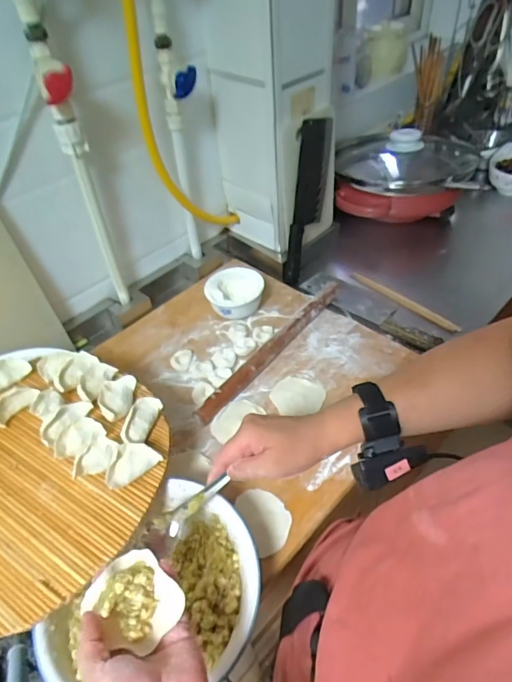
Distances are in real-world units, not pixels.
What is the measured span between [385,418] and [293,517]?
0.24 metres

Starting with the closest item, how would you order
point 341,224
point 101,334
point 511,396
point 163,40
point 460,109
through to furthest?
point 511,396 < point 163,40 < point 101,334 < point 341,224 < point 460,109

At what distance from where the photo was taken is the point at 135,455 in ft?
1.65

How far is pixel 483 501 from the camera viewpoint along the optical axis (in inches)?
9.96

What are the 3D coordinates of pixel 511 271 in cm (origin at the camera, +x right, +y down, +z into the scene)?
(54.8, -15.0, 95.6)

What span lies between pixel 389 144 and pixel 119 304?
0.68 meters

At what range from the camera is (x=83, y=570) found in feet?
1.45

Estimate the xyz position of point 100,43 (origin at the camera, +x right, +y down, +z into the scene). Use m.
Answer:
(-0.210, -0.401, 0.602)

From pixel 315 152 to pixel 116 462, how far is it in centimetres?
64.5

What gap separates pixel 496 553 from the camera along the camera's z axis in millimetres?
229

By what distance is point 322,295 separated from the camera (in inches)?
31.99

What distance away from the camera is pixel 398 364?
0.71 m

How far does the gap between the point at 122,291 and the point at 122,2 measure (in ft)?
1.43

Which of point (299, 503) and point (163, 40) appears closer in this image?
point (299, 503)

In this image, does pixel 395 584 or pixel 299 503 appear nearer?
pixel 395 584

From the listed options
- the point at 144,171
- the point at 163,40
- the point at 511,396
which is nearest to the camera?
the point at 511,396

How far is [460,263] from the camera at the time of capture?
0.97 m

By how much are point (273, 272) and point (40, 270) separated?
1.444ft

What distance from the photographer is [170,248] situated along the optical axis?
929mm

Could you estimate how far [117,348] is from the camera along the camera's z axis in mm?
777

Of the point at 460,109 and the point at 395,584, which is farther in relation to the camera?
the point at 460,109

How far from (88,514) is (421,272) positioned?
0.82 metres

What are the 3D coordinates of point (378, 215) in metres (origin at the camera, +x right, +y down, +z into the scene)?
(0.259, -0.267, 0.946)
